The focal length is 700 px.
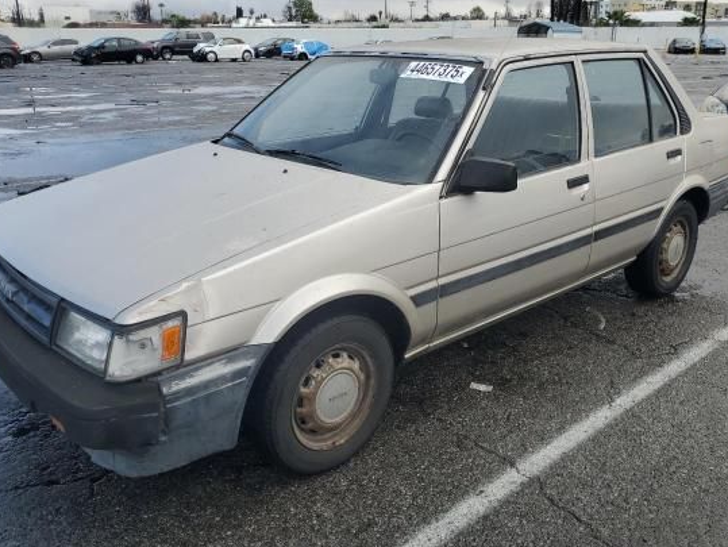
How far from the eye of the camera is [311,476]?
2840 mm

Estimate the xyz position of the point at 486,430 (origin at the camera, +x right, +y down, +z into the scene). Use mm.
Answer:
(562, 717, 3222)

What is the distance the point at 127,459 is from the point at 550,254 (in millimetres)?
2243

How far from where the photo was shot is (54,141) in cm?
1103

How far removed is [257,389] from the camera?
8.41ft

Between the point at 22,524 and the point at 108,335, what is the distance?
895mm

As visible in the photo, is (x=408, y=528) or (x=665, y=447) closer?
(x=408, y=528)

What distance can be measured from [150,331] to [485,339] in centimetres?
238

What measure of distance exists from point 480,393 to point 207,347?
169 centimetres

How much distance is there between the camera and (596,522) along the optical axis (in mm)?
2624

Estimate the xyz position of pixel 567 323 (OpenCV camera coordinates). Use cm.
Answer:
(128, 31, 441)

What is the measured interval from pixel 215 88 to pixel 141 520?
20606 millimetres

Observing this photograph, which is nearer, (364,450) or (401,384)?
(364,450)

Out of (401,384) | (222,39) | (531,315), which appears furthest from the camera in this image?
(222,39)

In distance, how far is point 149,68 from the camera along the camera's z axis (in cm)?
3266

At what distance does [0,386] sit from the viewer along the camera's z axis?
11.6 feet

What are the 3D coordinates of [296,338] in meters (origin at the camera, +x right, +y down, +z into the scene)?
(-0.25, 0.24, 2.57)

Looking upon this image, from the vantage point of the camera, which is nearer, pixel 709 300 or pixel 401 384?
pixel 401 384

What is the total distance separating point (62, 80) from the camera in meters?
24.7

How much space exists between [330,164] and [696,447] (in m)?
2.05

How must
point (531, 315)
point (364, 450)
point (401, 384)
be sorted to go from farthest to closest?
1. point (531, 315)
2. point (401, 384)
3. point (364, 450)

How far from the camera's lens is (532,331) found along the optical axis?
4269 millimetres

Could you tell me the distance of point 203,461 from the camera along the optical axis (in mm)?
2949
